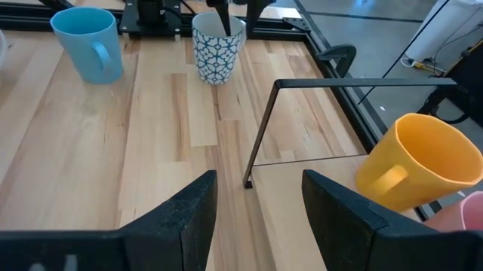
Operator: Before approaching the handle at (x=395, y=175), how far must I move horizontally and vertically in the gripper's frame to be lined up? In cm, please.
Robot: 13.8 centimeters right, then 6.1 centimeters down.
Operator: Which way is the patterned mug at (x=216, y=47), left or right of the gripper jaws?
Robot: Left.
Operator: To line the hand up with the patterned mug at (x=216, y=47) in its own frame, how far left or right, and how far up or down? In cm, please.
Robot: 5.0 centimeters left, then 5.3 centimeters up.
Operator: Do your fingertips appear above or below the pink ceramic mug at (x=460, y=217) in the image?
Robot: Above.
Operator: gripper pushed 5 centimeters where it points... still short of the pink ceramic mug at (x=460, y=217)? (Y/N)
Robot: Y.
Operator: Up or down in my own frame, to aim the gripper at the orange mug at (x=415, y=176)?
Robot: Down.
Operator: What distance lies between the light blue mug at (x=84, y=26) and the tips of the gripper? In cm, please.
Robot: 45.0 centimeters.
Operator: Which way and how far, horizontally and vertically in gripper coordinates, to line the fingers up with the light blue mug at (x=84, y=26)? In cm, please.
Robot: 27.3 centimeters left, then 8.8 centimeters up.
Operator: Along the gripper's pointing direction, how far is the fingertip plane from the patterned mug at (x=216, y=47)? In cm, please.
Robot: 32.8 centimeters.
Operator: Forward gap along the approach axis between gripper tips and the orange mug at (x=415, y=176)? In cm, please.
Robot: 10.7 centimeters.
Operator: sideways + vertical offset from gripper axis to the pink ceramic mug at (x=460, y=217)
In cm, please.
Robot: 16.8 centimeters right, then 7.4 centimeters down.
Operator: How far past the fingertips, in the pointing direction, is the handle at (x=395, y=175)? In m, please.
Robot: 0.109 meters.
